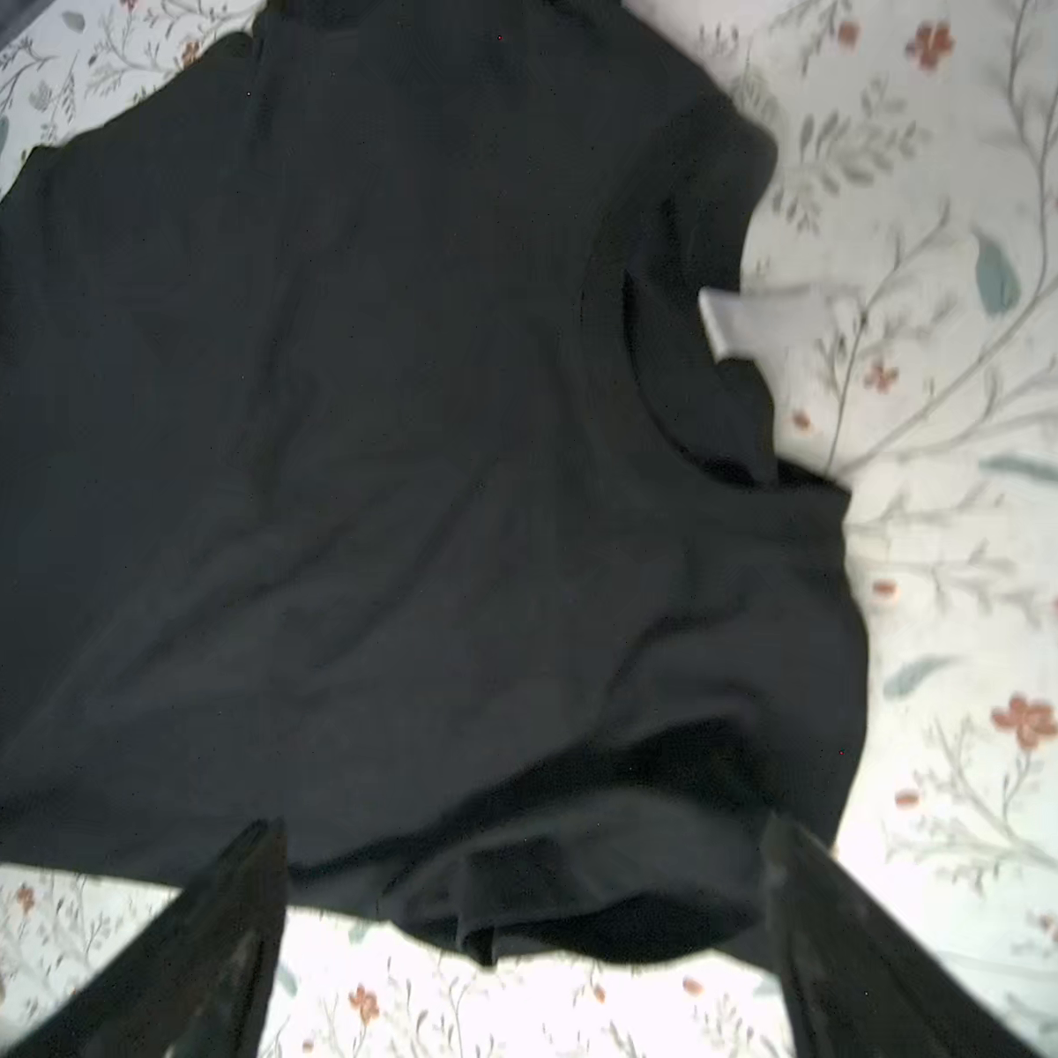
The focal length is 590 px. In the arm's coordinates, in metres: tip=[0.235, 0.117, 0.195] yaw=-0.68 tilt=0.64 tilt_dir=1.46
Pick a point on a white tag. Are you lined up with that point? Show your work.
White tag: at (763, 324)
Where the gripper would land if lowered straight down: (670, 662)
Offset right in the image ≈ 0.041 m
Offset up in the image ≈ 0.136 m
Image right, in the arm's axes = (cos(yaw), sin(yaw)) = (cos(-0.68), sin(-0.68)) = (0.778, -0.629)
Image up, in the arm's axes = (-sin(yaw), cos(yaw)) = (0.629, 0.778)
Move = offset right * image right + offset up * image up = 0.041 * (0.778, -0.629) + 0.136 * (0.629, 0.778) = (0.117, 0.080) m
New position = tip + move = (0.235, 0.117) + (0.117, 0.080) = (0.352, 0.197) m
Distance to move = sqrt(0.117^2 + 0.080^2) = 0.142 m
Lined up (within 0.02 m)? 0.142 >= 0.02, so no
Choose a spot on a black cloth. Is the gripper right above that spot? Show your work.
Black cloth: at (393, 560)
Where the gripper would land if lowered straight down: (670, 662)
Offset right in the image ≈ -0.143 m
Offset up in the image ≈ 0.041 m
Image right, in the arm's axes = (cos(yaw), sin(yaw)) = (cos(-0.68), sin(-0.68)) = (0.778, -0.629)
Image up, in the arm's axes = (-sin(yaw), cos(yaw)) = (0.629, 0.778)
Move = offset right * image right + offset up * image up = -0.143 * (0.778, -0.629) + 0.041 * (0.629, 0.778) = (-0.085, 0.122) m
New position = tip + move = (0.235, 0.117) + (-0.085, 0.122) = (0.150, 0.239) m
Distance to move = sqrt((-0.085)^2 + 0.122^2) = 0.149 m
Lined up (within 0.02 m)? 0.149 >= 0.02, so no
